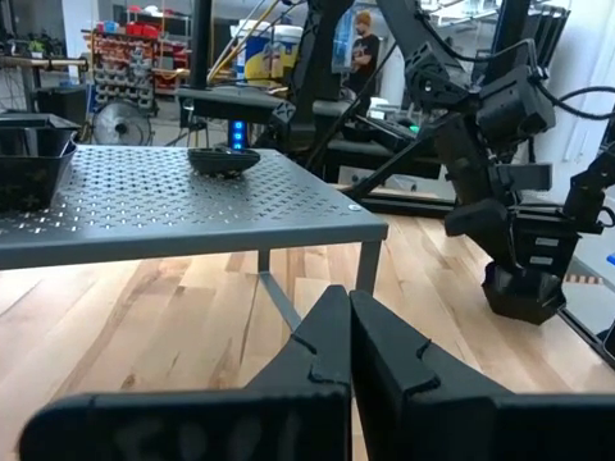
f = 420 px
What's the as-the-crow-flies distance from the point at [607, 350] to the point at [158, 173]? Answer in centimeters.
It comes to 46.4 cm.
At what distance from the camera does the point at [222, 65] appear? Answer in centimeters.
Depth: 137.7 cm.
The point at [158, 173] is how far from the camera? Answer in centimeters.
Depth: 34.3 cm.
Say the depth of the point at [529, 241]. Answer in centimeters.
Roughly 87.8 cm from the viewpoint.
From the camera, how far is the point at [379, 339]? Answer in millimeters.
76 mm or so.
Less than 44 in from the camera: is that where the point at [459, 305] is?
Yes.
